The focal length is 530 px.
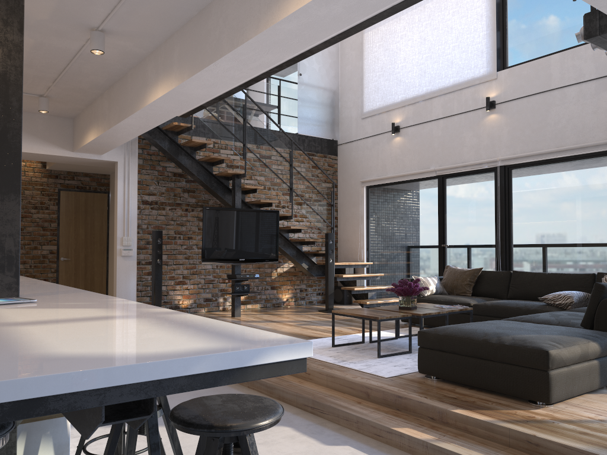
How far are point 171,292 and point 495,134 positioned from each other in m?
5.01

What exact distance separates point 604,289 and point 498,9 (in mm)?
4715

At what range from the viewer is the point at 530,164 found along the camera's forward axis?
6.62 meters

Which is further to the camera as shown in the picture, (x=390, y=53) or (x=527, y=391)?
(x=390, y=53)

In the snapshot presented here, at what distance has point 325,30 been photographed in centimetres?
311

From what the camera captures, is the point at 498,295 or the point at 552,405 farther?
the point at 498,295

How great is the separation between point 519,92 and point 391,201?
8.57ft

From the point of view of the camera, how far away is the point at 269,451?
2.94 meters

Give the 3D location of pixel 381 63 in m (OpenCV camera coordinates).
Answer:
(1.29, -2.85, 8.71)

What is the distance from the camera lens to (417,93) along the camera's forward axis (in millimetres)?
8062

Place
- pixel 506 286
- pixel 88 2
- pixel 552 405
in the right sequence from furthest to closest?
pixel 506 286 > pixel 88 2 > pixel 552 405

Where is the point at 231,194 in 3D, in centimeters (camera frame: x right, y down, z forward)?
(-106, -61, 774)

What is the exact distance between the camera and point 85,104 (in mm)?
6246

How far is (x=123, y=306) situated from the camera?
1975mm

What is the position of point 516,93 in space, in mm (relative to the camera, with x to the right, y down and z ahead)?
(2731, -1817, 6736)

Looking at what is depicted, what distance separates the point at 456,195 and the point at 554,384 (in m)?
4.80

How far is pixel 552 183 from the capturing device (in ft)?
21.1

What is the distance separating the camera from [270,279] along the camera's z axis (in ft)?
28.4

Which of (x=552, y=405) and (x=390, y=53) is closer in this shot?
(x=552, y=405)

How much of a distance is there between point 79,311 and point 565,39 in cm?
651

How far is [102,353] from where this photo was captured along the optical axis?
105 centimetres

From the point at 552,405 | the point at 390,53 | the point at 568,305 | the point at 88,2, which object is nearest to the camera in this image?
the point at 552,405

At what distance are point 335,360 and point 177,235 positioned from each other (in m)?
4.08
